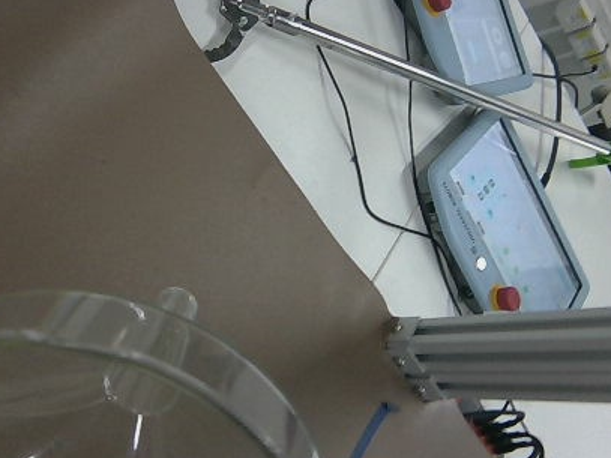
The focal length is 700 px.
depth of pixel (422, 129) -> around 81.9 centimeters
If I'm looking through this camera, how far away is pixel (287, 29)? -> around 65.3 centimeters
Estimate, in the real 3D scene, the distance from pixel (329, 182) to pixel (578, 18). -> around 187.9 centimeters
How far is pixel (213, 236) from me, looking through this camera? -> around 45.1 centimeters
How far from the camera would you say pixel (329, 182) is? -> around 69.2 centimeters
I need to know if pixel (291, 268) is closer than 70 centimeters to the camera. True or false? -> true
